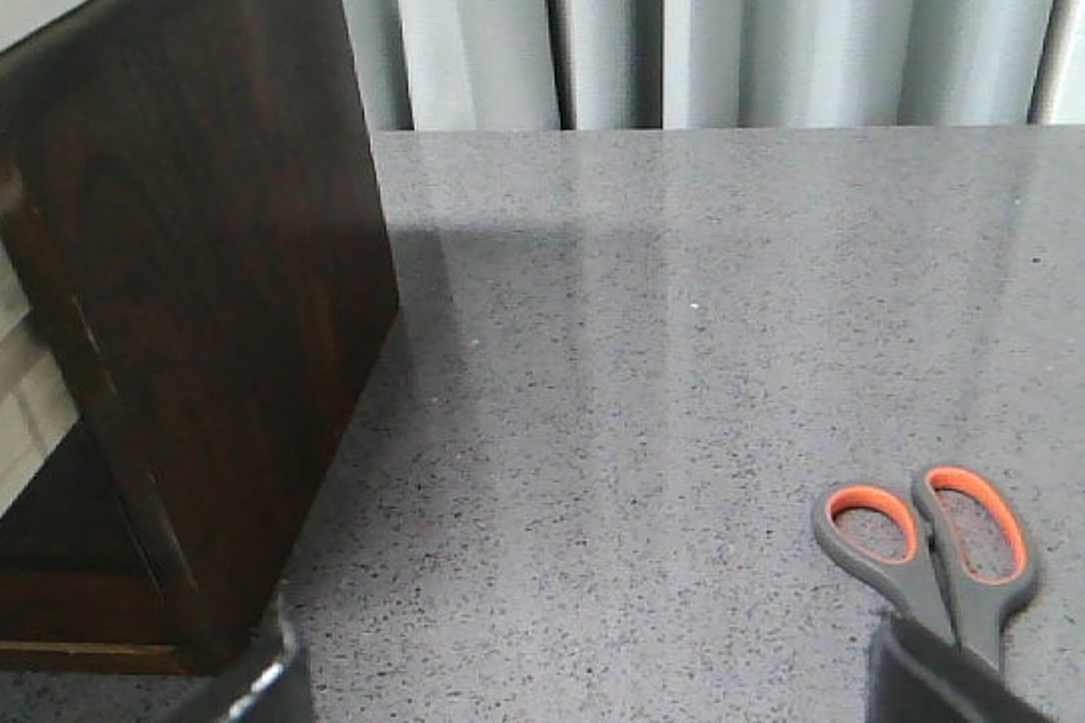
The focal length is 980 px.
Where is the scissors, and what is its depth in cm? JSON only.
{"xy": [945, 595], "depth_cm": 34.8}
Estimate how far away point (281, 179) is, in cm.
36.8
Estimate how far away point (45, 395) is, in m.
0.256
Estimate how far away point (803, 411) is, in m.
0.442
